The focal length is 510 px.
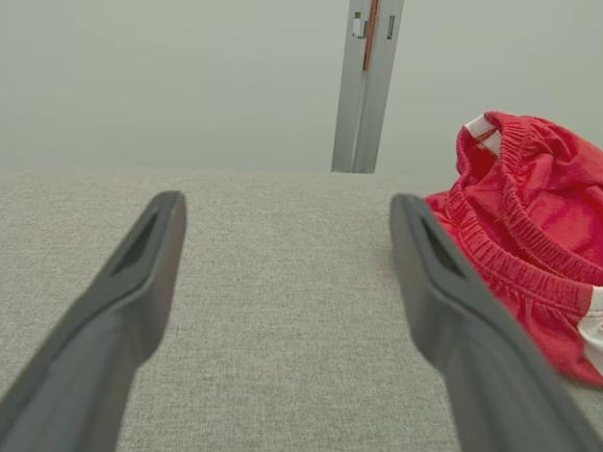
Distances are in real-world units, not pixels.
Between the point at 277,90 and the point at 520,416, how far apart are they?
2.535ft

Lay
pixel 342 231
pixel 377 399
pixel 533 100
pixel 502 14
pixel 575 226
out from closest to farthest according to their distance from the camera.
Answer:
1. pixel 377 399
2. pixel 575 226
3. pixel 342 231
4. pixel 502 14
5. pixel 533 100

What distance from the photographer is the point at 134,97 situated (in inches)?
30.68

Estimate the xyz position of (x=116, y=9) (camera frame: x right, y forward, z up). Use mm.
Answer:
(-276, 711, 323)

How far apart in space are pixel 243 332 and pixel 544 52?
73.8 cm

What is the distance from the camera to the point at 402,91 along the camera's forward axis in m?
0.820

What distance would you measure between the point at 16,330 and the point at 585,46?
0.884m

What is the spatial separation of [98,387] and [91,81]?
79.6cm

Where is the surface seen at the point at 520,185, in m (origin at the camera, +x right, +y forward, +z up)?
(0.141, 0.335, 0.027)

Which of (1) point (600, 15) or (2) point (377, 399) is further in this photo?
(1) point (600, 15)

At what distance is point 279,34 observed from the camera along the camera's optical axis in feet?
2.474

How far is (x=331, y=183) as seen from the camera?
1.700 ft

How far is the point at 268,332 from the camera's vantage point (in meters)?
0.315

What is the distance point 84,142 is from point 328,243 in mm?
575

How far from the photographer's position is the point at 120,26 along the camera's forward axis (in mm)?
723

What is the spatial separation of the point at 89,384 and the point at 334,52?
773 mm

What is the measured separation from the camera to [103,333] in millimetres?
73

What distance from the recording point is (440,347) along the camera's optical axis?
0.281 ft

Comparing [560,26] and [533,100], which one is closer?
[560,26]

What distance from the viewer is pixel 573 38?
80.2 cm

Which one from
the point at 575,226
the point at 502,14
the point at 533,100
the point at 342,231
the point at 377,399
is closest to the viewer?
the point at 377,399

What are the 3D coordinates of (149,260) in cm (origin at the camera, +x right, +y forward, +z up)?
(-2.6, 8.4, -0.6)

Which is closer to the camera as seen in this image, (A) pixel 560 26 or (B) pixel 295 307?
(B) pixel 295 307
